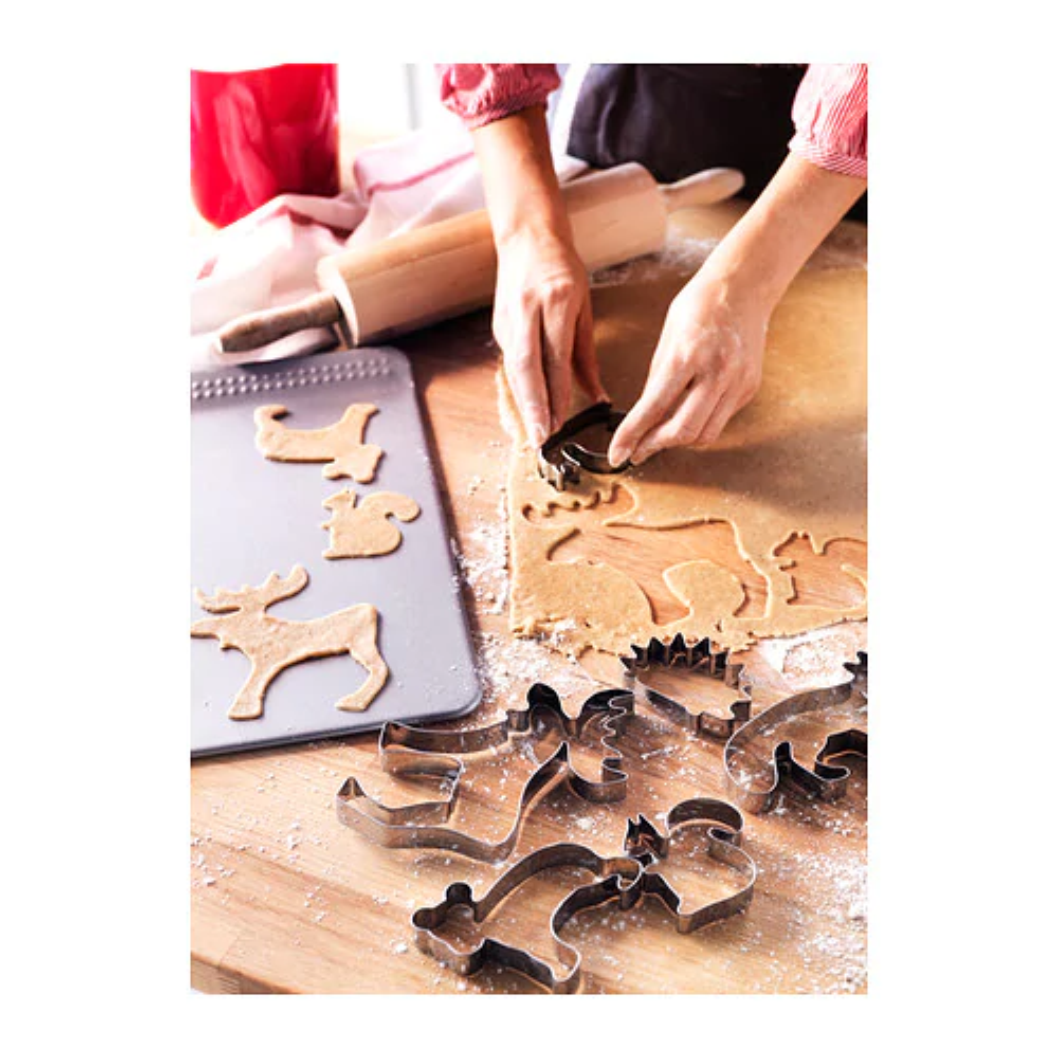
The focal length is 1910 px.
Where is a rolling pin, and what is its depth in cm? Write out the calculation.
Location: (468, 261)
Opposite edges: (219, 337), (739, 176)
Size in pixels = sqrt((739 - 219)^2 + (337 - 176)^2) = 544 px
True size ≈ 38.5 cm
Depth = focal length * true size / size in pixels = 1910 * 38.5 / 544 = 135.2 cm
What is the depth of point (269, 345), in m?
1.35
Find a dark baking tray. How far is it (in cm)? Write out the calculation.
Location: (290, 536)
Opposite edges: (290, 362), (350, 731)
Size in pixels = sqrt((350 - 290)^2 + (731 - 362)^2) = 374 px
True size ≈ 23.3 cm
Depth = focal length * true size / size in pixels = 1910 * 23.3 / 374 = 119.0 cm
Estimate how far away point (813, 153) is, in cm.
125.1
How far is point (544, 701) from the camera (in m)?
1.08
